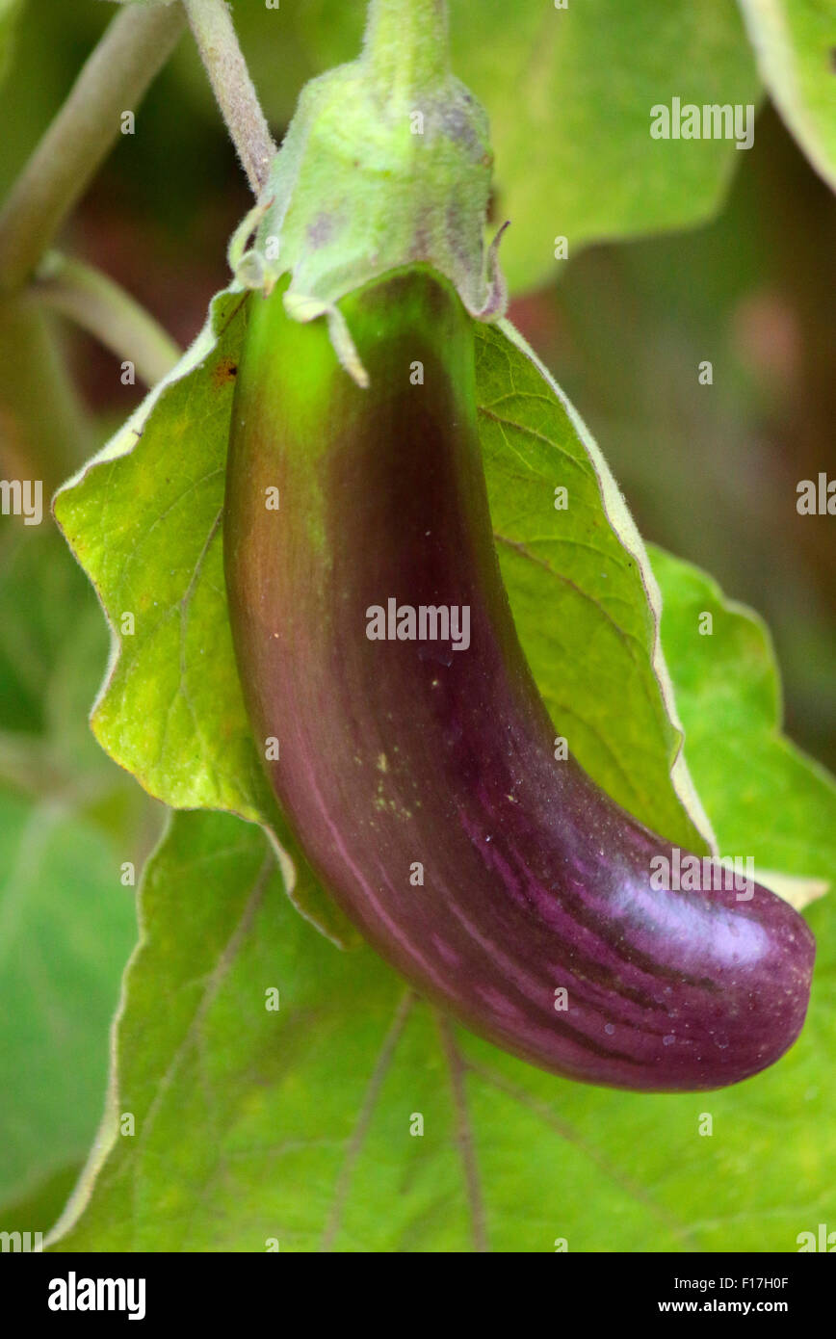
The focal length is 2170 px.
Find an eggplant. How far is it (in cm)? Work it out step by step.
Location: (458, 727)
Opposite edges: (250, 299), (653, 1089)
Span in the image = sqrt((653 - 250)**2 + (1089 - 299)**2) = 887 px
Actual span ~ 14.9 cm
Depth = focal length * actual span / span in the image = 2170 * 14.9 / 887 = 36.5 cm
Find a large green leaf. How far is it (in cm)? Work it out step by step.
Location: (189, 620)
Opposite edges: (76, 550), (655, 620)
Span in the image = sqrt((655 - 76)**2 + (620 - 550)**2) = 583 px
Actual span ~ 10.5 cm
Depth = focal length * actual span / span in the image = 2170 * 10.5 / 583 = 39.1 cm
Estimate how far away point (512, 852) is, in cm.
36.6
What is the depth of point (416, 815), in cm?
36.1
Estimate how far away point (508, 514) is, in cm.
40.0
